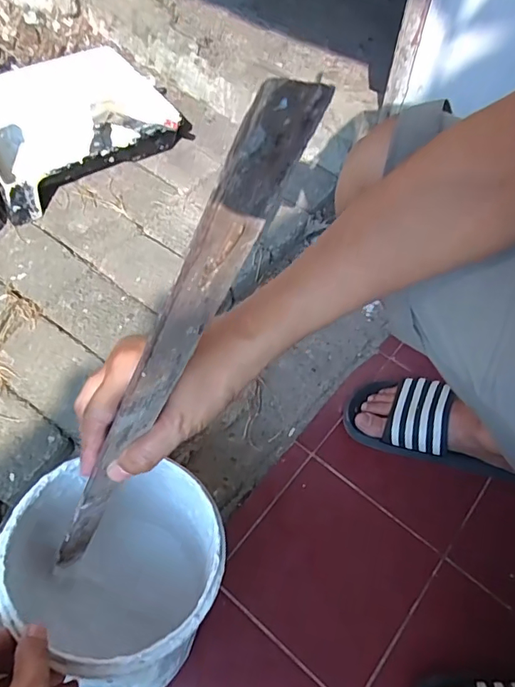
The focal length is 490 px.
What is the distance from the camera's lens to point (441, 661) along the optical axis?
1.800 feet

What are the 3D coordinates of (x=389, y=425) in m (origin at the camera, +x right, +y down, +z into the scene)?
(0.179, 0.111, 0.657)

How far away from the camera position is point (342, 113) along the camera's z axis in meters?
0.861

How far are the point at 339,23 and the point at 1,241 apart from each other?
3.013ft

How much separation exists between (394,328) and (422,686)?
390 mm

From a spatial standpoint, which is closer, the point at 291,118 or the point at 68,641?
the point at 291,118

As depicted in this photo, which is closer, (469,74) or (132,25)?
(469,74)

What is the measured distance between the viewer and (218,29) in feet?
3.664

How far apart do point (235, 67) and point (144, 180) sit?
11.88 inches

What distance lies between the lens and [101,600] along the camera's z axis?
52.1 cm

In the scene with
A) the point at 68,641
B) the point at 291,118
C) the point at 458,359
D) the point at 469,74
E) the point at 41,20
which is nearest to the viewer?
the point at 291,118

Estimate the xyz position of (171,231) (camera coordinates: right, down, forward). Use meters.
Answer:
(-0.152, -0.197, 0.858)

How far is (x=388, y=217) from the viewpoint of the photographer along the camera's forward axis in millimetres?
314

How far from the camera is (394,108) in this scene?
769 mm

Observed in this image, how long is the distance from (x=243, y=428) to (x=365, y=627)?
0.284 metres

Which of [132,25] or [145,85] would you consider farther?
[132,25]

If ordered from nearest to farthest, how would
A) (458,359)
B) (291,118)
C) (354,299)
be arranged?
(291,118), (354,299), (458,359)

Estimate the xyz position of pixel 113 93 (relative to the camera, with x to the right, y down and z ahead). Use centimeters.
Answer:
(-30.3, -52.7, 102.4)

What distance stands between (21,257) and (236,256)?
724 mm

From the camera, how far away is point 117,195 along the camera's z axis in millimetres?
893

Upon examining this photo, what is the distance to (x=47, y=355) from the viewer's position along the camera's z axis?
711mm

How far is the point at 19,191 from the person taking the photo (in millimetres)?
811

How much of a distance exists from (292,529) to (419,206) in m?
0.456
